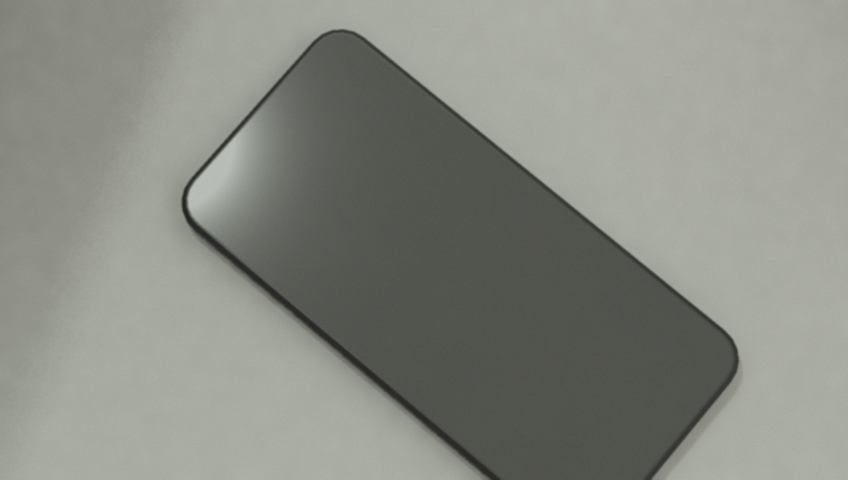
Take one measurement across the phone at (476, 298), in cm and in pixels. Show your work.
Actual size ≈ 14.5 cm
Endpoints: (249, 112), (669, 455)
Size in the image = √((669 - 249)² + (455 - 112)²) = 542 px
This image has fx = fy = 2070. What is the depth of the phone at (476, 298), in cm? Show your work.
Distance = focal length × actual size / size in the image = 2070 × 14.5 / 542 = 55.4 cm
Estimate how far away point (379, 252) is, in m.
0.553
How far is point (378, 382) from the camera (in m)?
0.547
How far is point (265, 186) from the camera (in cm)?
55.6
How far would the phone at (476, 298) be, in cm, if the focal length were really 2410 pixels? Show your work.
Distance = focal length × actual size / size in the image = 2410 × 14.5 / 542 = 64.5 cm
